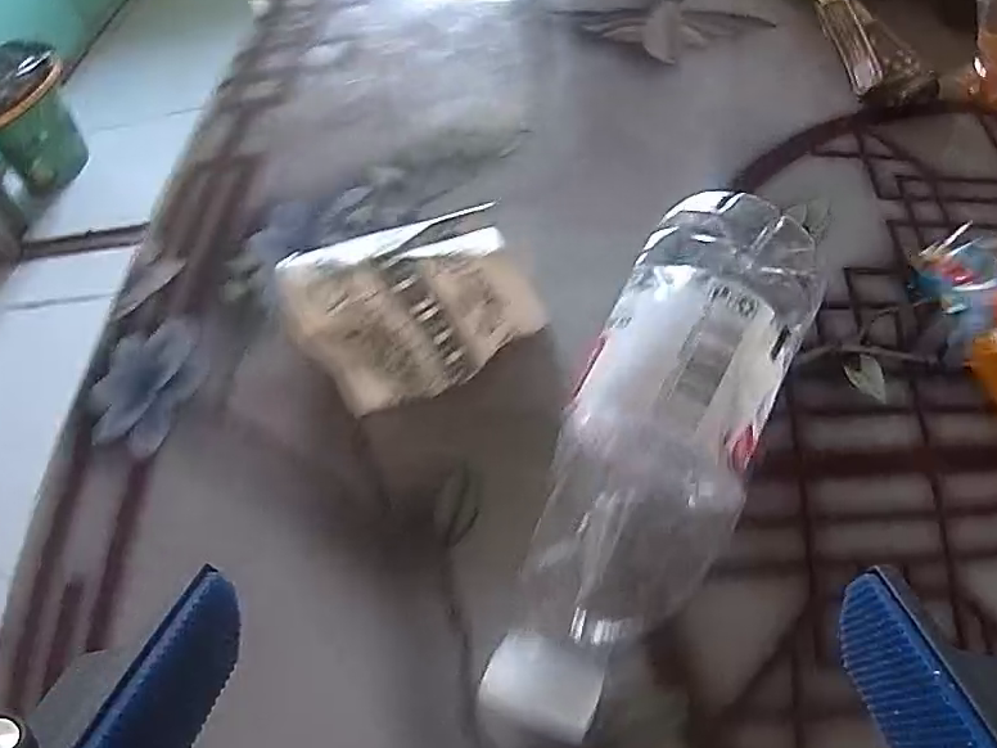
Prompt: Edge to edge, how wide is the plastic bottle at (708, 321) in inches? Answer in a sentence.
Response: I'd say 2.2 in.

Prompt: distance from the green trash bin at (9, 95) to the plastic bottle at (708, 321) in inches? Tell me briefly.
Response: Estimated: 71.8 in.

